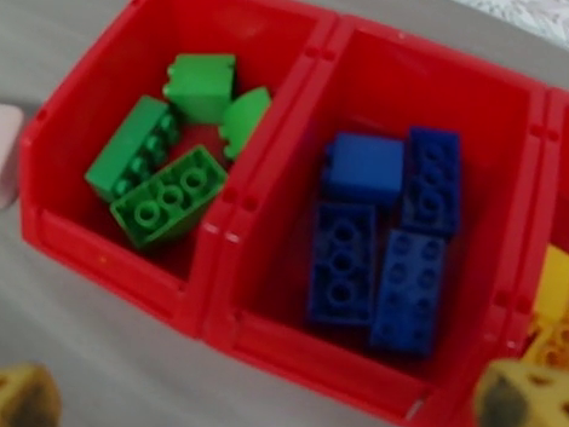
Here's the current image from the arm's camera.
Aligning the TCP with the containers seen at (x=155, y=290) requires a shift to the left.
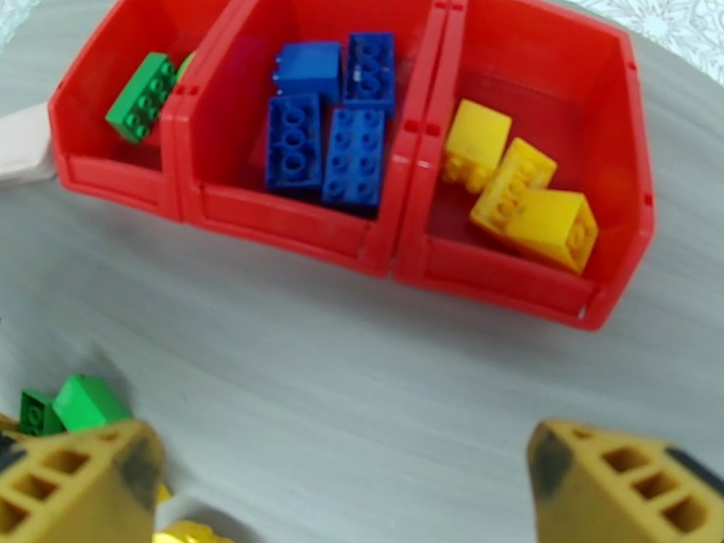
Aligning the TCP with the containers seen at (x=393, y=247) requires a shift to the right.
